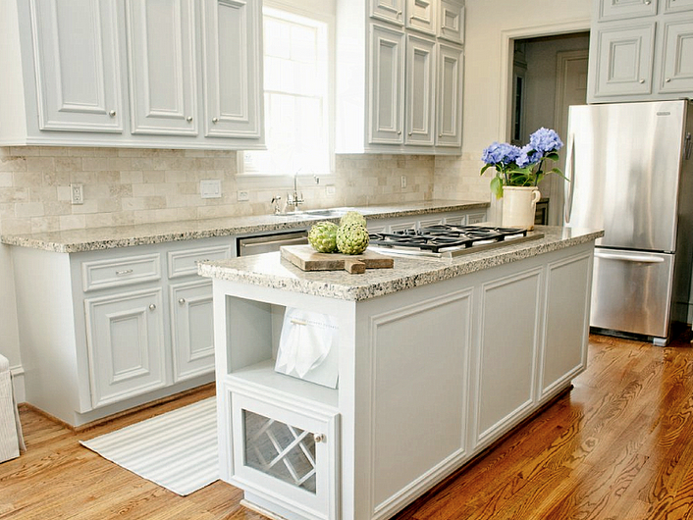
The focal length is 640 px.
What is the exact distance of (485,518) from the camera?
2.29 m

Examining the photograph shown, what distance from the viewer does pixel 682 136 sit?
432 cm

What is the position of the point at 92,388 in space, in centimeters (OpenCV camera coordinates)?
(-119, 60, 303)

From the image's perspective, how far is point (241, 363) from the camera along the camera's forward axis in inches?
90.9

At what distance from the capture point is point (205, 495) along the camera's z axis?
2460mm

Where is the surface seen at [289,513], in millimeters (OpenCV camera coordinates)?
(-199, 880, 2222)

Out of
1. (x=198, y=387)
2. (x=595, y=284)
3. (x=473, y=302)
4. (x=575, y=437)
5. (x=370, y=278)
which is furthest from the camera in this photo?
(x=595, y=284)

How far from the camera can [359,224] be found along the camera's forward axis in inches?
90.1

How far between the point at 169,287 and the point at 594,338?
10.2 ft

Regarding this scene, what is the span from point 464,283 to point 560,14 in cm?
391

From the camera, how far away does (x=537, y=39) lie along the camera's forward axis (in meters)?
6.71

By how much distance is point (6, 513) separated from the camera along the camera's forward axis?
234 centimetres

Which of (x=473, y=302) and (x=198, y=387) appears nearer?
(x=473, y=302)

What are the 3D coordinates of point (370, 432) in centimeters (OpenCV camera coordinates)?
(8, 54, 200)

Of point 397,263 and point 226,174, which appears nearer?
point 397,263

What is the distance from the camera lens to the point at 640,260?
179 inches

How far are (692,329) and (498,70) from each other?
2.73m

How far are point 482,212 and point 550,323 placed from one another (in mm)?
2843

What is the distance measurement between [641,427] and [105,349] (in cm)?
261

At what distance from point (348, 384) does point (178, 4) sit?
2.48 meters

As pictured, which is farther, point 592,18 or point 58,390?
point 592,18

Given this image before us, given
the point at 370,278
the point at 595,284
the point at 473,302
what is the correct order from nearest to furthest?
the point at 370,278, the point at 473,302, the point at 595,284

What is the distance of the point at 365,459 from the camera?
1.99 m
